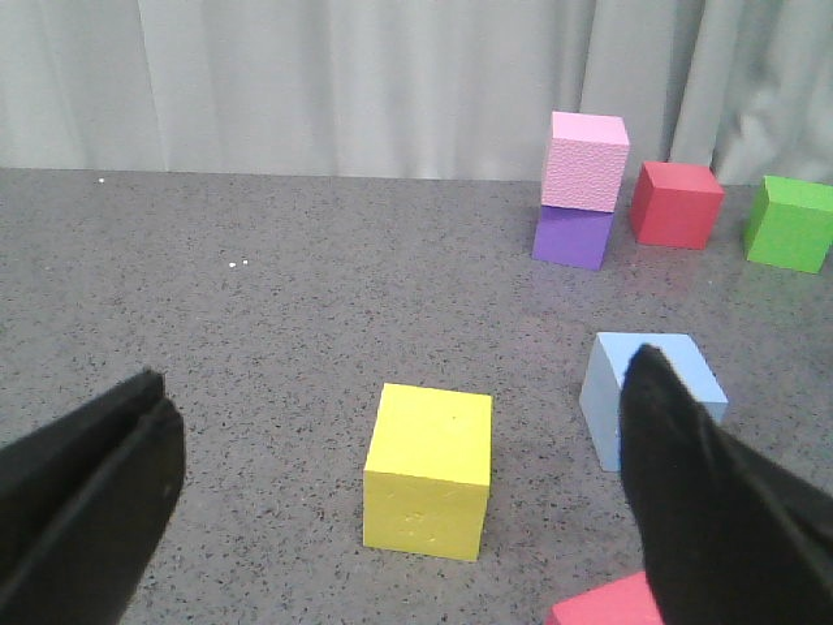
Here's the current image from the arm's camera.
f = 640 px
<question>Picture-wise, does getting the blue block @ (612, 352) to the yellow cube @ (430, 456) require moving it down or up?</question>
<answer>down</answer>
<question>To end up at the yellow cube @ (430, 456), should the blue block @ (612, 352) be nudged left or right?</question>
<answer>left</answer>
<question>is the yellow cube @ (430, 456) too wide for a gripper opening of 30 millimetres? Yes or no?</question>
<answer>yes</answer>
